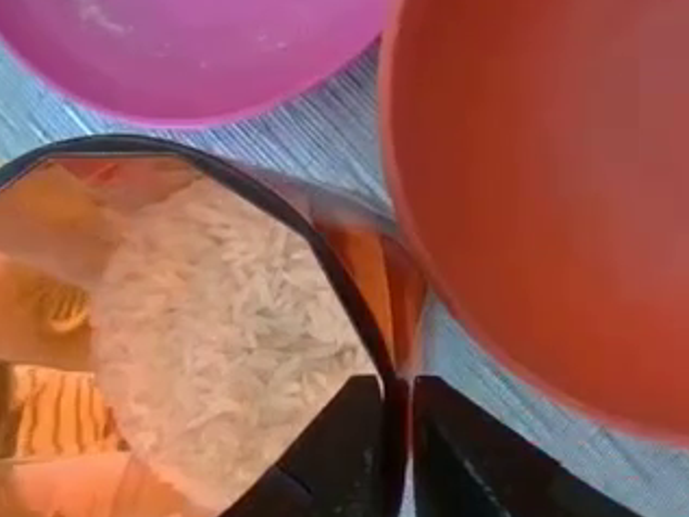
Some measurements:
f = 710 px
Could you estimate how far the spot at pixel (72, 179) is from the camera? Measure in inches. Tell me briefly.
Approximately 4.9 inches.
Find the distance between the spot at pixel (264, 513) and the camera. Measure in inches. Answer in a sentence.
It's about 2.5 inches away.
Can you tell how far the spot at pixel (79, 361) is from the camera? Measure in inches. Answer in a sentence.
I'd estimate 5.7 inches.
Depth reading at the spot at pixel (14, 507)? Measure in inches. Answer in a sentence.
Its depth is about 5.0 inches.
